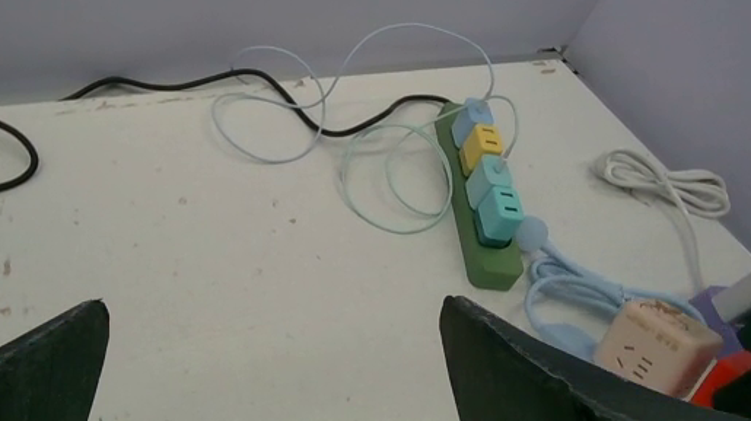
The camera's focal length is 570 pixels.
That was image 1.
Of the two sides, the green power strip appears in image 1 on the right.
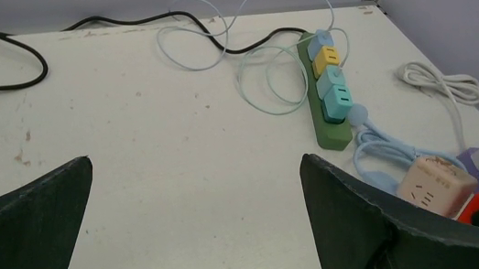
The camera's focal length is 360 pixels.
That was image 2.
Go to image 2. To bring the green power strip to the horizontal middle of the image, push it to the left.
